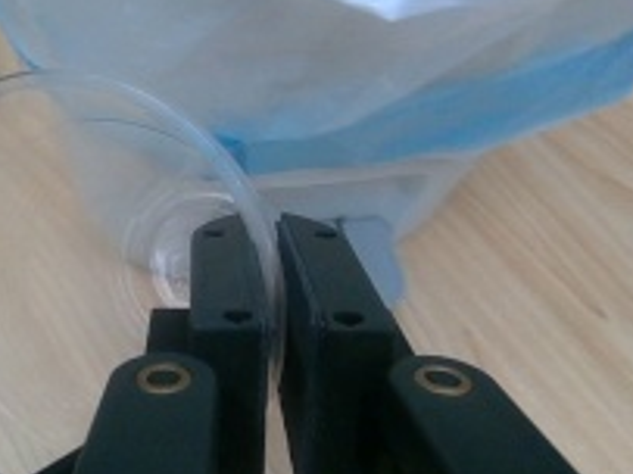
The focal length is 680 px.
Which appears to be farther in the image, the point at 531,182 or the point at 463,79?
the point at 531,182

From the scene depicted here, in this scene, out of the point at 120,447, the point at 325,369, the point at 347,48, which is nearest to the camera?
the point at 120,447

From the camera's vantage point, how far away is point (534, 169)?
34.0 centimetres

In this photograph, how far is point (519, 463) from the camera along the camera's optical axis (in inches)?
2.51

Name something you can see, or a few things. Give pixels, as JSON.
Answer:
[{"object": "cup", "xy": [51, 257]}]

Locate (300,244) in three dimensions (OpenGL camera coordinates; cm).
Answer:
(-0.3, -0.1, -10.2)

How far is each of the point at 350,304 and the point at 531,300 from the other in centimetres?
23.3

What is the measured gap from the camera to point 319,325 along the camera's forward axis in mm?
80

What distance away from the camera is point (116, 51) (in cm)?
13.9

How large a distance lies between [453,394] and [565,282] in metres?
0.254

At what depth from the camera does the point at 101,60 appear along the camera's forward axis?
14.1cm

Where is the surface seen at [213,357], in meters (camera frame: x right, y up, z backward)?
(-0.012, -0.014, -0.079)

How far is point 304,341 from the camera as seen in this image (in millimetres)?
86

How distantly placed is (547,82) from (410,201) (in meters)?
0.073

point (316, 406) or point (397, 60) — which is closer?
point (316, 406)

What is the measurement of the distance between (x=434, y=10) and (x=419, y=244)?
18.7 cm

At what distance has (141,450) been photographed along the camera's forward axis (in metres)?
0.059

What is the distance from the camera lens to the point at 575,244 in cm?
32.2
